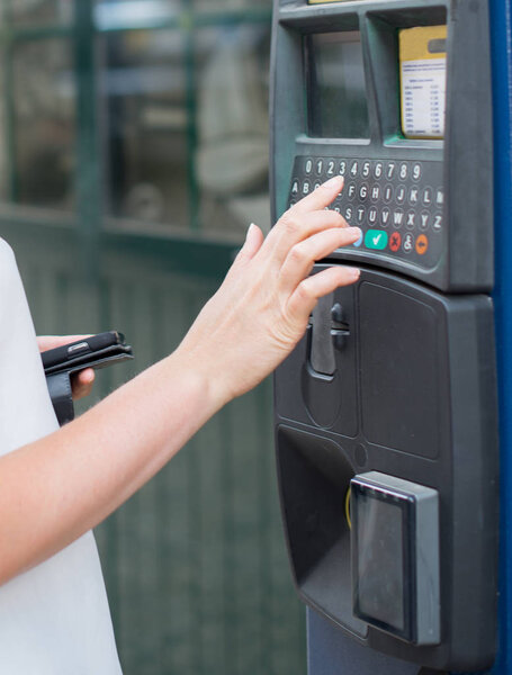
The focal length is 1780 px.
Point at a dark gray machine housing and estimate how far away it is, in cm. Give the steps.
Pixel: (396, 434)
Edges: (383, 272), (413, 660)
Apparent size = sqrt((413 - 383)^2 + (660 - 272)^2) = 389 px
True size: about 30.0 cm
Distance = focal length * true size / apparent size = 1780 * 30.0 / 389 = 137.3 cm
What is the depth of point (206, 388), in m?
1.278
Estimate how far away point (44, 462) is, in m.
1.236
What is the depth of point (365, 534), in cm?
140.2
